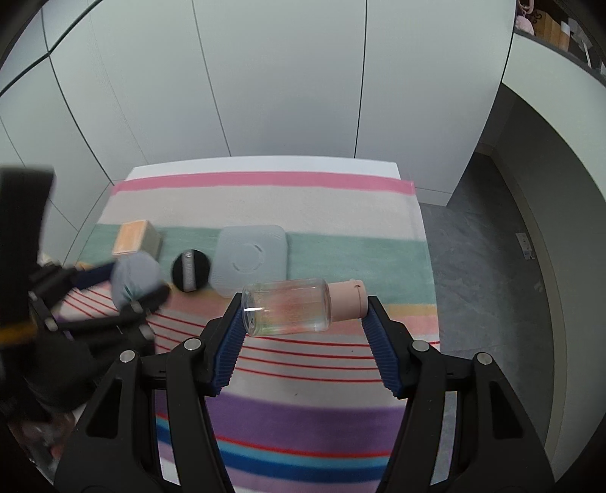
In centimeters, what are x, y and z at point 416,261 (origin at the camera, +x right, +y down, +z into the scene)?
(13.4, 2.6, 25.5)

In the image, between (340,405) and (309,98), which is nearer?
(340,405)

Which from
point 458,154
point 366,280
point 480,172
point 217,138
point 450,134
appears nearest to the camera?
point 366,280

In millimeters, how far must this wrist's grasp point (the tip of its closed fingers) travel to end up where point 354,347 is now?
114

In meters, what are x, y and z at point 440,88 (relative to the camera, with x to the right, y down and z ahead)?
(0.396, -0.439, 0.482)

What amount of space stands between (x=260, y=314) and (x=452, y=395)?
29.67 inches

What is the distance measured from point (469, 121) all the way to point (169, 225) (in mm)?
847

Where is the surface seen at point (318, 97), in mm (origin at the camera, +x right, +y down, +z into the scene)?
(42, -420, 598)

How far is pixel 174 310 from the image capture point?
232 millimetres

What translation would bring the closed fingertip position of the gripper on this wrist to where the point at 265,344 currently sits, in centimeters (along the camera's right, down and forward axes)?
(-3.9, 6.7, 8.3)

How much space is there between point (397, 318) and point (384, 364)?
6.35 inches

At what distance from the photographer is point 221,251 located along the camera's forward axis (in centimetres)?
26.1

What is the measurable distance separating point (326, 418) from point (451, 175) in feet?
2.91

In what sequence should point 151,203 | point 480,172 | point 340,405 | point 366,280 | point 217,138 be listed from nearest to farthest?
point 340,405 < point 366,280 < point 151,203 < point 217,138 < point 480,172

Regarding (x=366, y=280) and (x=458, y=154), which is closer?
(x=366, y=280)

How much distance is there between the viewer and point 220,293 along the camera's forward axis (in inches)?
9.47

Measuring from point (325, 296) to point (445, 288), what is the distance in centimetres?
75.9

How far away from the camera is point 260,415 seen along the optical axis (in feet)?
0.56

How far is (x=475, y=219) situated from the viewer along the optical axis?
83.2cm

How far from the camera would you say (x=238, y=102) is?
0.63 metres

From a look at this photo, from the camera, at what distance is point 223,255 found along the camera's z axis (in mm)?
258

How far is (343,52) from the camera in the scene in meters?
0.47

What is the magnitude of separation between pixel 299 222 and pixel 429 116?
0.60m

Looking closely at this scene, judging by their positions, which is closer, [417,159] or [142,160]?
[417,159]

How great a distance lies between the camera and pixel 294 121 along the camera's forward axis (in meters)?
0.68

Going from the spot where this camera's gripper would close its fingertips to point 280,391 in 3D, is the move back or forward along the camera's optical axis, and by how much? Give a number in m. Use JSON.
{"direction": "forward", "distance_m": 0.056}

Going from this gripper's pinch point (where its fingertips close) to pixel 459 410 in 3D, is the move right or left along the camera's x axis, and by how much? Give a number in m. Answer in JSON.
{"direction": "right", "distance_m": 0.052}
